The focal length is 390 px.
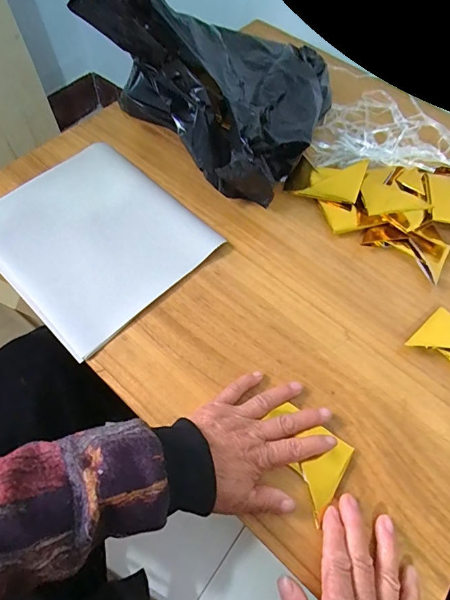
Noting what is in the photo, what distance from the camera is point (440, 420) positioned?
15.83 inches

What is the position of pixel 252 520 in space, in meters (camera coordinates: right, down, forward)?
(0.023, 0.191, 0.350)

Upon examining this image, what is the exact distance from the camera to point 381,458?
1.249 ft

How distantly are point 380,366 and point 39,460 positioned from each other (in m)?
0.333

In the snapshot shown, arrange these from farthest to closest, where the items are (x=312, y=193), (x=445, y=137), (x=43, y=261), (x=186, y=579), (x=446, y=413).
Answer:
(x=186, y=579) > (x=445, y=137) > (x=312, y=193) > (x=43, y=261) > (x=446, y=413)

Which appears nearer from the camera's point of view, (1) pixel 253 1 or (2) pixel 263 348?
(2) pixel 263 348

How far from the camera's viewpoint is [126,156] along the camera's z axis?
1.757ft

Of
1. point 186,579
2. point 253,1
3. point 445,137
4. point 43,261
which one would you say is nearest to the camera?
point 43,261

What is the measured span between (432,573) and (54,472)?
0.318 m

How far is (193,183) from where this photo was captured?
537 mm

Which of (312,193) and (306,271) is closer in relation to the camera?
(306,271)

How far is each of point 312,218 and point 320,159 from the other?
0.346 ft

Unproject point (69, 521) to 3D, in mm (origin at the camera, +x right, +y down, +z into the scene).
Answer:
(-105, 149, 267)

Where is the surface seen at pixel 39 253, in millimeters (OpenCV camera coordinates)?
(-223, -56, 451)

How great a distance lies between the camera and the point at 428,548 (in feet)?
1.155

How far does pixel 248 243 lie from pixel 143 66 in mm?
299

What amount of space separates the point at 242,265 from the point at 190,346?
0.120 metres

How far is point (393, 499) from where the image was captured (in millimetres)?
364

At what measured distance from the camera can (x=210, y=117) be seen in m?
0.476

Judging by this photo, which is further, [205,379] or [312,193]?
[312,193]

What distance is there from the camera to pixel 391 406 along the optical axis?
1.329ft

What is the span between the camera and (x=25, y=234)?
1.512 feet

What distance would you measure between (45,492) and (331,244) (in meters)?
0.400
